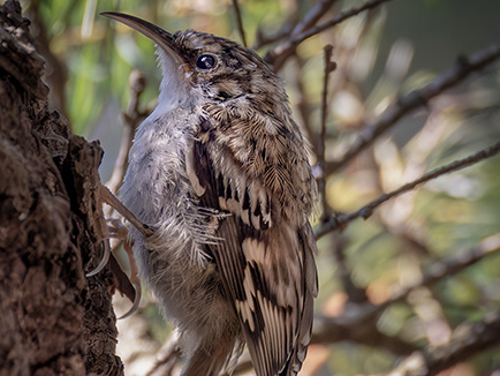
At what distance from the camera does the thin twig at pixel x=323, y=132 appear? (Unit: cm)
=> Approx. 20.9cm.
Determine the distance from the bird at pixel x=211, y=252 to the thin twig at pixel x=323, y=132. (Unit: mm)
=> Approx. 37mm.
